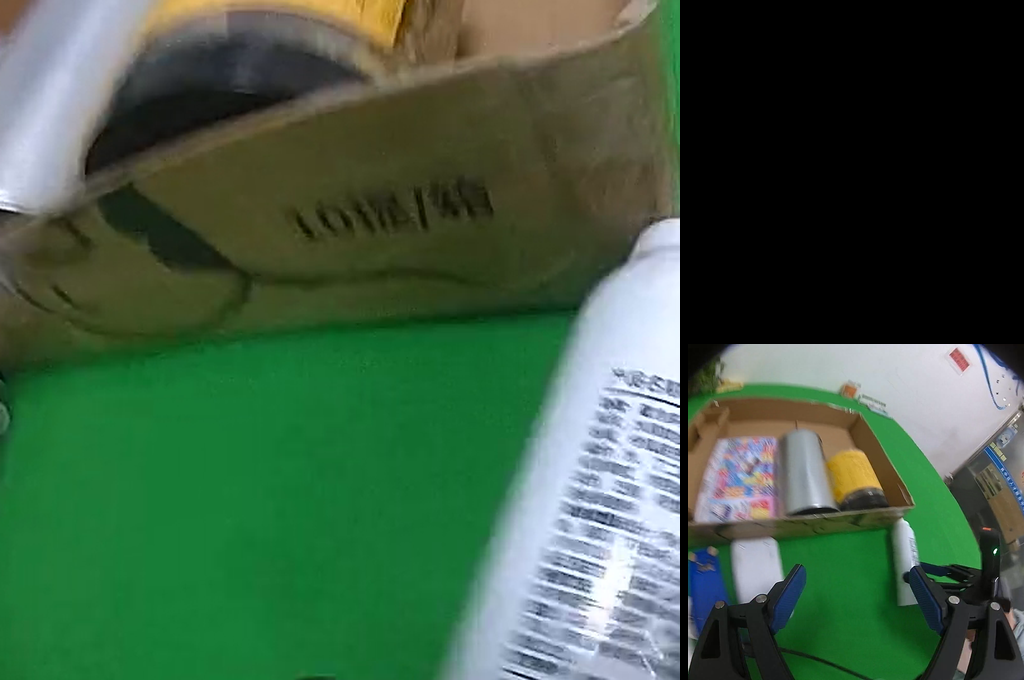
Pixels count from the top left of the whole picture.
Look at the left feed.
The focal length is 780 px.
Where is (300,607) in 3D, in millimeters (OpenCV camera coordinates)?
(-9, 52, 150)

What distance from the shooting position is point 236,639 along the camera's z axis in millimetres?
152

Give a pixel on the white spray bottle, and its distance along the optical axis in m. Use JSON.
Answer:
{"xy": [595, 622], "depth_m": 0.098}

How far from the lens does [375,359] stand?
173 millimetres

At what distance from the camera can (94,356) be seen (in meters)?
0.222

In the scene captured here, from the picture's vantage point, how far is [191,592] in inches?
6.39

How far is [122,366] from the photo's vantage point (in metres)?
0.217

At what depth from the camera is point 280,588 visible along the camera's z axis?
0.504 ft

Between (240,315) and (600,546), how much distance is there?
0.112m

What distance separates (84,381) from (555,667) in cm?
15.9

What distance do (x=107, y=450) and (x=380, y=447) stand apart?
0.256 ft

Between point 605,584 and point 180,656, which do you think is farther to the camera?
point 180,656

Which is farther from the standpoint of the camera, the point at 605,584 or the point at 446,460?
the point at 446,460

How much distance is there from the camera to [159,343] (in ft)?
0.686

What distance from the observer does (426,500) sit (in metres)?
0.151

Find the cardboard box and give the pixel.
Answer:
[392,216]

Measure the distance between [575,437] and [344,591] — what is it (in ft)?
0.195

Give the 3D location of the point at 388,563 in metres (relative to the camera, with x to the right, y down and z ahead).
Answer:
(0.009, 0.043, 0.147)
